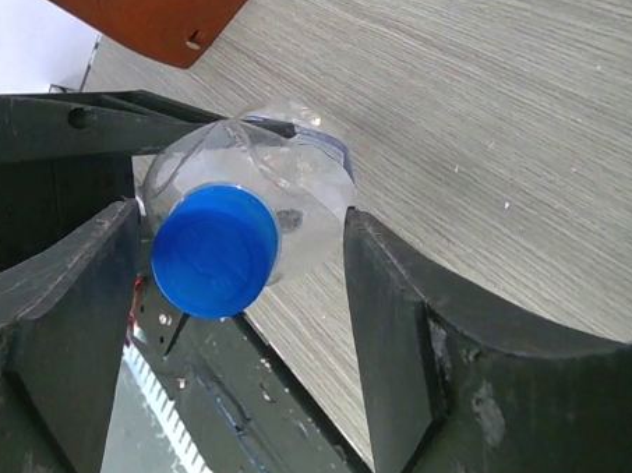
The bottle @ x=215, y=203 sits 7 millimeters from the gripper's fingertips.
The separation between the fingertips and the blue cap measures 9 millimeters.
